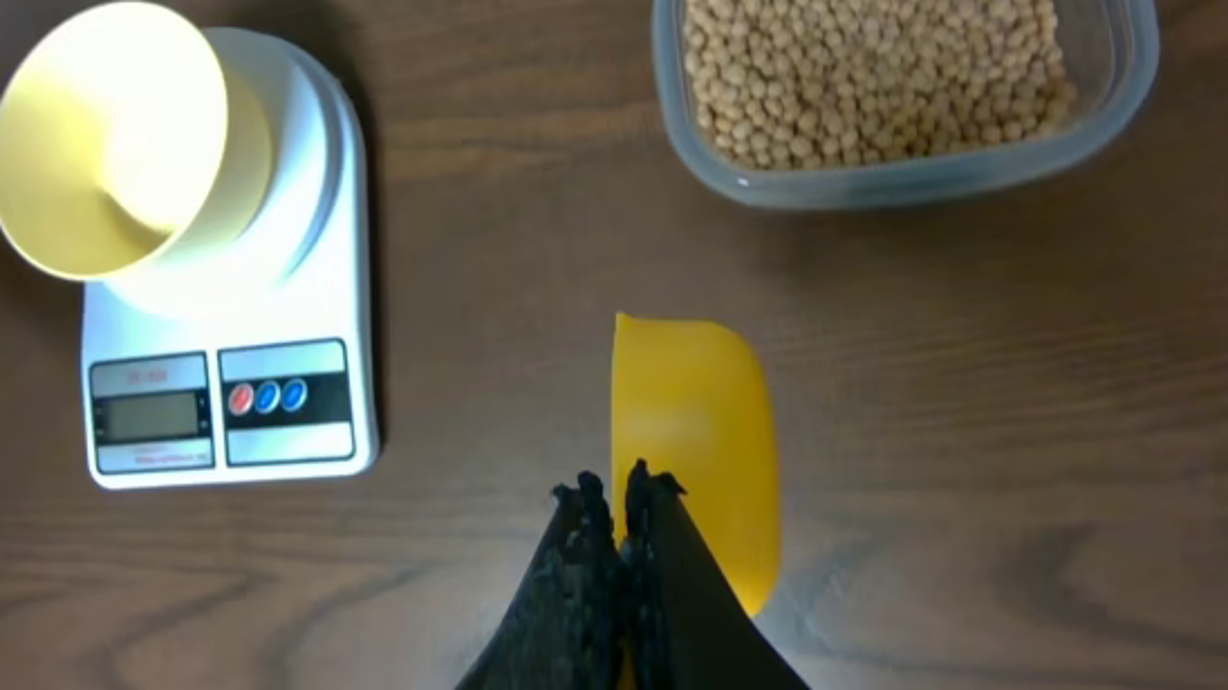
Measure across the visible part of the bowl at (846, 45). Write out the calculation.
Real size ≈ 16.3 cm
Opposite edges: (653, 45), (1159, 45)
Size in the image = 1159 − 653 = 506 px
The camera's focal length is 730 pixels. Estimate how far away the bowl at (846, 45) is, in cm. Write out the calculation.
Distance = focal length × real size / size in the image = 730 × 16.3 / 506 = 23.5 cm
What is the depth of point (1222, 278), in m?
0.279
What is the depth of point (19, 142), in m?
0.315
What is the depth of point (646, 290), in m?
0.325
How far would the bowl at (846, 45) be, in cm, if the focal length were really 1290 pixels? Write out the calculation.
Distance = focal length × real size / size in the image = 1290 × 16.3 / 506 = 41.6 cm
